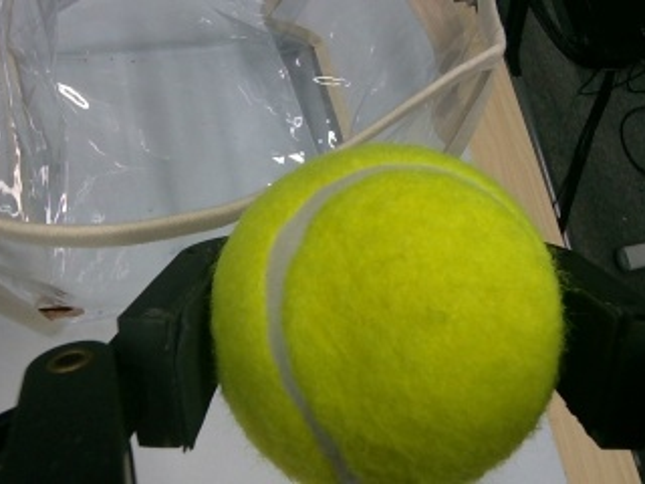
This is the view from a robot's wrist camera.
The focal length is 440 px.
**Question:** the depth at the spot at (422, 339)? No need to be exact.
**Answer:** 6 cm

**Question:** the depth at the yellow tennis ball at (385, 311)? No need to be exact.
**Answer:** 6 cm

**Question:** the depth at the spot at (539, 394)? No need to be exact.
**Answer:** 6 cm

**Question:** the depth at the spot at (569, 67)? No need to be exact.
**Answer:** 139 cm

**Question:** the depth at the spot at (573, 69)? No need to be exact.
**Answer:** 139 cm

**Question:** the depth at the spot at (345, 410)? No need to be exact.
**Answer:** 6 cm

